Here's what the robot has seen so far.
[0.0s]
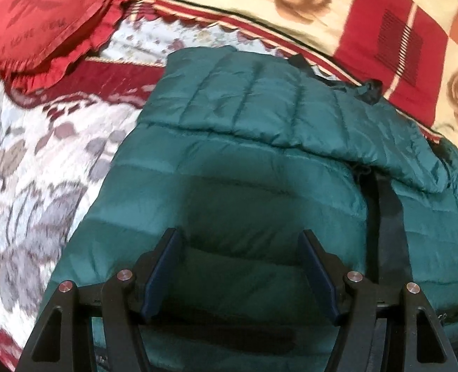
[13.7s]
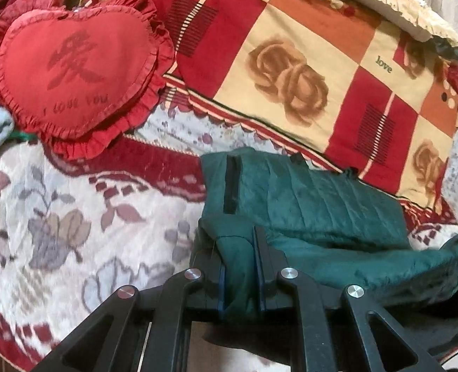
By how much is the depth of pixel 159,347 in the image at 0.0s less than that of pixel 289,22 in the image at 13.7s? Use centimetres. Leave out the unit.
27.8
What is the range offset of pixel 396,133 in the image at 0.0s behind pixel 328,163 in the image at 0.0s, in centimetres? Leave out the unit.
4.8
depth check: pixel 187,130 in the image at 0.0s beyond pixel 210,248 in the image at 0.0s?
Yes.
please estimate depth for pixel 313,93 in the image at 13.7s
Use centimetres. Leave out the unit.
43.0
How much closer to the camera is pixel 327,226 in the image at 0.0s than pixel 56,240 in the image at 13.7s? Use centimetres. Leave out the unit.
11.7
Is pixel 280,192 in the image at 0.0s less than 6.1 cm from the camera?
No.
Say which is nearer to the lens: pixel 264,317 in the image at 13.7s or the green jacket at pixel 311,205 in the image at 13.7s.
pixel 264,317 in the image at 13.7s
